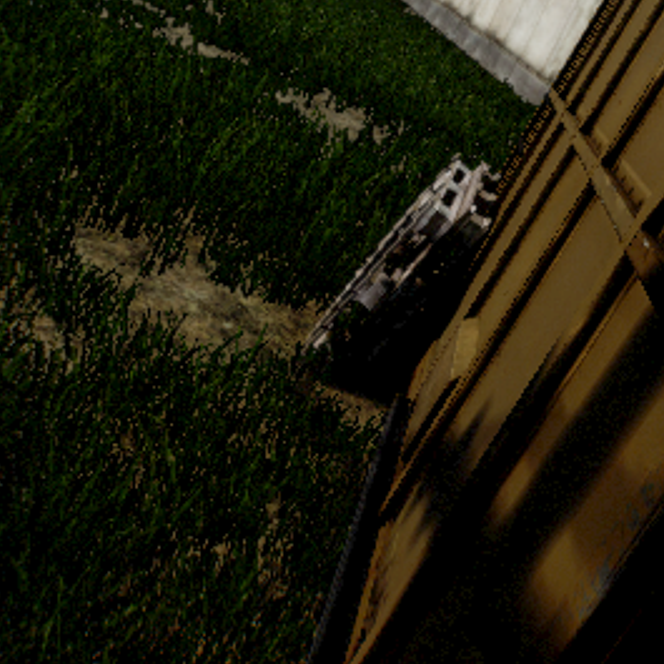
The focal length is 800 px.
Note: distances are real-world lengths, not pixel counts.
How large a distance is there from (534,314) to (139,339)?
2463mm

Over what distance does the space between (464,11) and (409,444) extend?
20.2 meters

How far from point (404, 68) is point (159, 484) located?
1046 cm

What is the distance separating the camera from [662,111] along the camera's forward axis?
222 centimetres

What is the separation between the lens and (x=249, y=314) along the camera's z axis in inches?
208

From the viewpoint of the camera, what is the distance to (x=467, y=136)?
1115 centimetres

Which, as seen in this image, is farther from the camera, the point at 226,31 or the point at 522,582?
the point at 226,31

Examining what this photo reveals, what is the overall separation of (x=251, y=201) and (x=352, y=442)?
2391 millimetres

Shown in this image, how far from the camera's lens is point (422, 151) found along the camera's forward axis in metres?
9.31

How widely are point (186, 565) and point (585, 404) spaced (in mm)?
2291

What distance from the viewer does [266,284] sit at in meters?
5.27

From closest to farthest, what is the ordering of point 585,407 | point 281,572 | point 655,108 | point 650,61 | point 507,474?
point 585,407 < point 507,474 < point 655,108 < point 650,61 < point 281,572

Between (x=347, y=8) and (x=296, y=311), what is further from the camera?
(x=347, y=8)

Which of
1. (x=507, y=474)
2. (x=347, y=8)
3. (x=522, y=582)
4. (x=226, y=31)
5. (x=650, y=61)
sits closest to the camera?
(x=522, y=582)

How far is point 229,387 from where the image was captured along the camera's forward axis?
429 cm

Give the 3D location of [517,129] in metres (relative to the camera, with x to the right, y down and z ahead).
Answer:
(3.17, -3.43, 13.10)

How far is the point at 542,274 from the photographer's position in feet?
8.67

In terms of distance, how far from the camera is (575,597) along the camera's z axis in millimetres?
1166

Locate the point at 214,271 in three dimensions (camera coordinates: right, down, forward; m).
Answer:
(-0.73, -0.41, 5.26)

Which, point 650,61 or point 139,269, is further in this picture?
point 139,269

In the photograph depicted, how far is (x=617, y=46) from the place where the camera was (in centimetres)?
380

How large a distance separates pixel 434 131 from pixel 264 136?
460cm

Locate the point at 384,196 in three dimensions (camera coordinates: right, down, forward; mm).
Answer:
(514, -1304, 7645)
